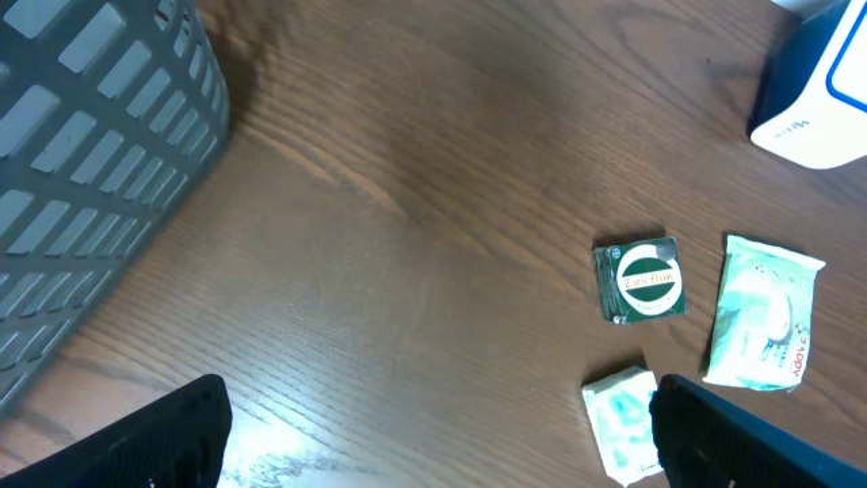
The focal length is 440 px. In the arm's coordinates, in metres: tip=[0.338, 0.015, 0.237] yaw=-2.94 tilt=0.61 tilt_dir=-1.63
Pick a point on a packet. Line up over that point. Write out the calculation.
Packet: at (760, 344)
Where the gripper would land: (377, 332)
Gap right in the image ≈ 0.306 m
Gap up in the image ≈ -0.011 m
Image right, in the arm's axes = (cos(yaw), sin(yaw)) = (cos(-2.94), sin(-2.94)) = (-0.980, -0.200)
Image up, in the arm's axes = (-sin(yaw), cos(yaw)) = (0.200, -0.980)
Move = gap right × image right + gap up × image up = 0.306 × (-0.980, -0.200) + (-0.011) × (0.200, -0.980) = (-0.302, -0.050) m
New position = tip + move = (0.338, 0.015) + (-0.302, -0.050) = (0.036, -0.035) m
Distance to move = √((-0.302)² + (-0.050)²) = 0.306 m
Lined up before moving (within 0.02 m)? 0.306 ≥ 0.02, so no
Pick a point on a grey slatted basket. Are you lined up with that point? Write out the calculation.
Grey slatted basket: at (115, 94)
Where the gripper would land: (377, 332)
Gap right in the image ≈ -0.114 m
Gap up in the image ≈ 0.103 m
Image right, in the arm's axes = (cos(yaw), sin(yaw)) = (cos(-2.94), sin(-2.94)) = (-0.980, -0.200)
Image up, in the arm's axes = (-sin(yaw), cos(yaw)) = (0.200, -0.980)
Move = gap right × image right + gap up × image up = -0.114 × (-0.980, -0.200) + 0.103 × (0.200, -0.980) = (0.132, -0.078) m
New position = tip + move = (0.338, 0.015) + (0.132, -0.078) = (0.470, -0.063) m
Distance to move = √(0.132² + (-0.078)²) = 0.153 m
Lined up (within 0.02 m)? 0.153 ≥ 0.02, so no
